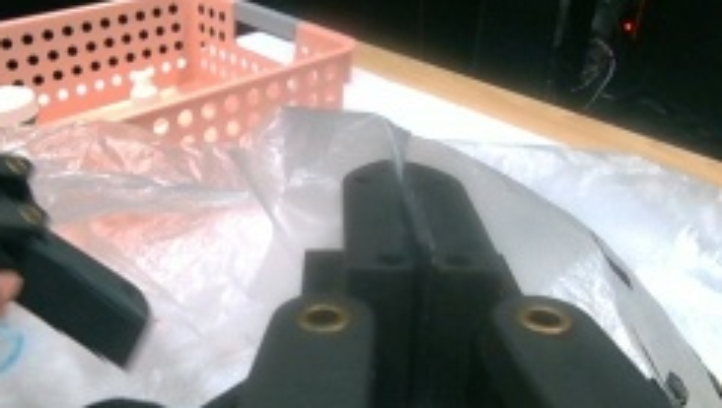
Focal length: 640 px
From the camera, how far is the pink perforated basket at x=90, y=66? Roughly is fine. roughly 503 millimetres
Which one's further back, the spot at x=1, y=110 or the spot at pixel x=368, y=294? the spot at x=1, y=110
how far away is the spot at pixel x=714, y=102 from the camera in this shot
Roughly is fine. roughly 1724 millimetres
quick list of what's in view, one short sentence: I can see a pink basket with holes, clear plastic sheeting, black gripper fingers, part of a second black gripper on the left, and a table with a wooden edge.
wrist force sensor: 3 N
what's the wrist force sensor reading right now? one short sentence The wrist force sensor reads 3 N.
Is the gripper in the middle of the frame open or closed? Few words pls closed, pinching some plastic
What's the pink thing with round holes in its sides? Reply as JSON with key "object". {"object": "basket"}
